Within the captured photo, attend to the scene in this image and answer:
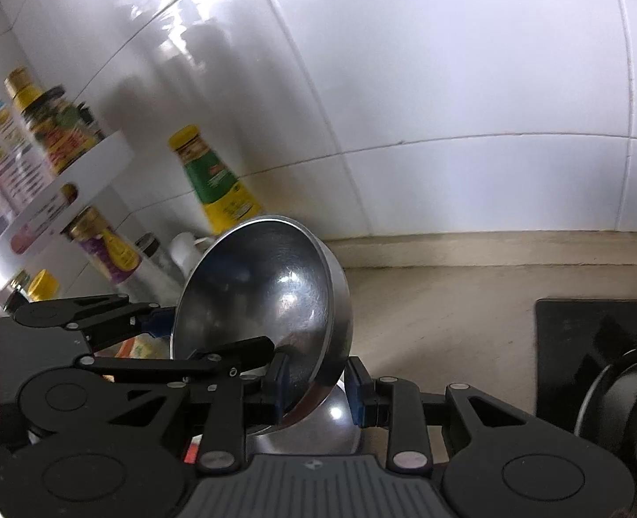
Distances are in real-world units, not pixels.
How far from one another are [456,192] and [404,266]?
11.8 cm

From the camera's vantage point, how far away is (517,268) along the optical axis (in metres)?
0.334

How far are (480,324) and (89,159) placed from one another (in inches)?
16.37

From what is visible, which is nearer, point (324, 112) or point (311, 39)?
point (311, 39)

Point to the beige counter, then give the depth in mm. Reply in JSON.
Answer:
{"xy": [443, 311], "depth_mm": 337}

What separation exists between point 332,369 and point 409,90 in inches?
10.53

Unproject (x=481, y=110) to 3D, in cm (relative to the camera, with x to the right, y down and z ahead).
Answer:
(15.4, -14.3, 26.3)

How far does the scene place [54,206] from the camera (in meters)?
0.221

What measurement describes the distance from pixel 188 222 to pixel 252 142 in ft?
0.671

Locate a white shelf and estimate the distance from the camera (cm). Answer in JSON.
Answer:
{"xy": [68, 187], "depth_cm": 22.7}

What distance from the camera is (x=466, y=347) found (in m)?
0.296

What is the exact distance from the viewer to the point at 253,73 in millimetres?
303

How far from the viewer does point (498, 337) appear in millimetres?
288

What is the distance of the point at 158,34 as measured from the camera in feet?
0.912

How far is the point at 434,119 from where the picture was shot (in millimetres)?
285

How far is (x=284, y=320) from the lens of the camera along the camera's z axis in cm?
17.5

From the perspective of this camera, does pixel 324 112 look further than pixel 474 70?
Yes

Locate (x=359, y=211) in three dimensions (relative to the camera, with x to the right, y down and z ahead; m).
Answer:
(0.049, -0.056, 0.387)

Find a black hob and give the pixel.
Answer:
[597,355]

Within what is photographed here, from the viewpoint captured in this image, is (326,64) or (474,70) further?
(326,64)
